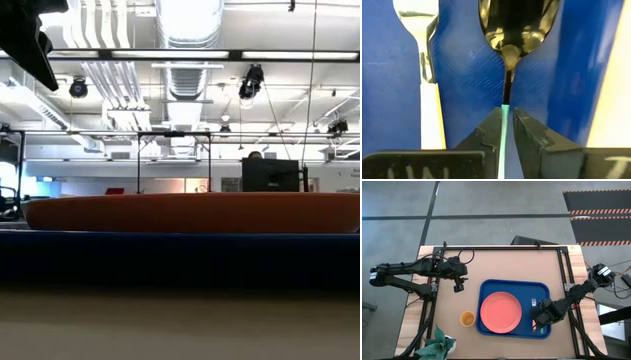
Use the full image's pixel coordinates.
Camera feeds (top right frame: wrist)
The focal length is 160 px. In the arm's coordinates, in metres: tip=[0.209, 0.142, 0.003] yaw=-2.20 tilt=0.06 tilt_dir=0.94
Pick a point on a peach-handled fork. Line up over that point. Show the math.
Peach-handled fork: at (426, 55)
Spot straight below the gripper: (511, 111)
Offset right in the image: about -0.051 m
Offset up in the image: about 0.041 m
Image right, in the arm's axes = (cos(yaw), sin(yaw)) = (cos(-2.20), sin(-2.20)) = (-0.589, -0.808)
Image up, in the arm's axes = (-sin(yaw), cos(yaw)) = (0.808, -0.589)
Move = offset right * image right + offset up * image up = -0.051 * (-0.589, -0.808) + 0.041 * (0.808, -0.589) = (0.063, 0.017) m
Goal = tip + move = (0.209, 0.142) + (0.063, 0.017) = (0.272, 0.159) m
Length of the move = sqrt(0.063^2 + 0.017^2) = 0.065 m
Lined up already (within 0.02 m)? 0.065 >= 0.02, so no
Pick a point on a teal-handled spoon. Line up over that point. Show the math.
Teal-handled spoon: at (514, 22)
Spot straight below the gripper: (511, 111)
Offset right in the image: about 0.001 m
Offset up in the image: about 0.059 m
Image right, in the arm's axes = (cos(yaw), sin(yaw)) = (cos(-2.20), sin(-2.20)) = (-0.589, -0.808)
Image up, in the arm's axes = (-sin(yaw), cos(yaw)) = (0.808, -0.589)
Move = offset right * image right + offset up * image up = 0.001 * (-0.589, -0.808) + 0.059 * (0.808, -0.589) = (0.047, -0.036) m
Goal = tip + move = (0.209, 0.142) + (0.047, -0.036) = (0.256, 0.106) m
Length of the move = sqrt(0.047^2 + (-0.036)^2) = 0.059 m
Lined up already (within 0.02 m)? 0.059 >= 0.02, so no
